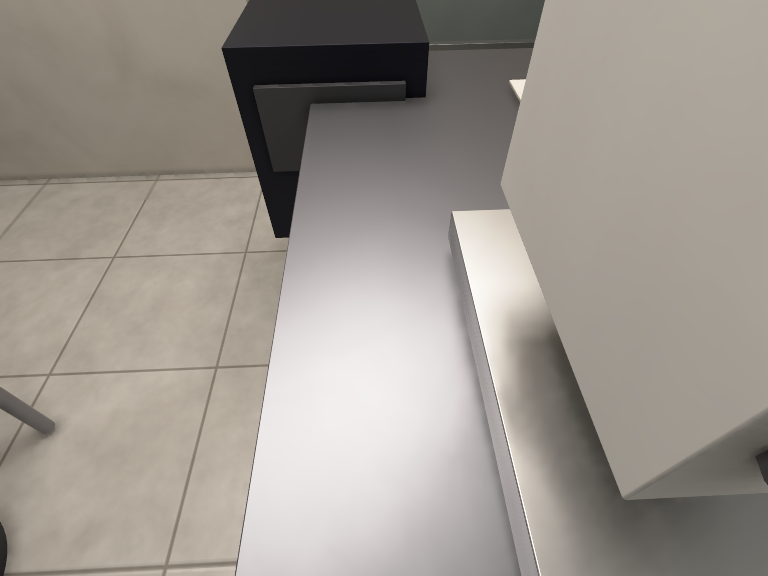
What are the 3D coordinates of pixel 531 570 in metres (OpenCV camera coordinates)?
(0.116, 0.221, 0.320)

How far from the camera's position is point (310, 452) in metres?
0.43

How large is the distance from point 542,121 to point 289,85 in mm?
784

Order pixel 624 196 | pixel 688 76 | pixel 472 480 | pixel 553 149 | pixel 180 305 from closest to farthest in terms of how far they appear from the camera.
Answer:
pixel 688 76, pixel 624 196, pixel 553 149, pixel 472 480, pixel 180 305

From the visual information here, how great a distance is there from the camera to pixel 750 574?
0.997 ft

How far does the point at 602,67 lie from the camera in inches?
9.09

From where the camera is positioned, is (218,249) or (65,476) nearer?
(65,476)

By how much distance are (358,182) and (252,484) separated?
527mm

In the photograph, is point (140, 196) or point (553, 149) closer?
point (553, 149)

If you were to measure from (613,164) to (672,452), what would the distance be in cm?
14.8

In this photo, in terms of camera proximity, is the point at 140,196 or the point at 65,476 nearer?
the point at 65,476

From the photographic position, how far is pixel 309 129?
88.3 centimetres

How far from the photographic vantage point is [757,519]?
1.074 ft

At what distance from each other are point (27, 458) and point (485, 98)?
1703mm

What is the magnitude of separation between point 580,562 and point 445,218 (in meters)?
0.50

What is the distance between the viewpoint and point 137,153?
2179mm

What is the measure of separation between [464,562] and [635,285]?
0.30m

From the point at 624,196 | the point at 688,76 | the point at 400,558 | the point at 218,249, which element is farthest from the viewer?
the point at 218,249

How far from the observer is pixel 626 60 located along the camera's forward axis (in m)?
0.21

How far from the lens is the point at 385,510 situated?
0.40 m

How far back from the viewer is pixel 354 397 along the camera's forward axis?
47.5 cm

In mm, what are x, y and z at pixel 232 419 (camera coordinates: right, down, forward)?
(-502, 436, 1352)

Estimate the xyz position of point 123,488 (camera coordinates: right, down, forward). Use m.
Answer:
(-0.776, 0.598, 1.216)
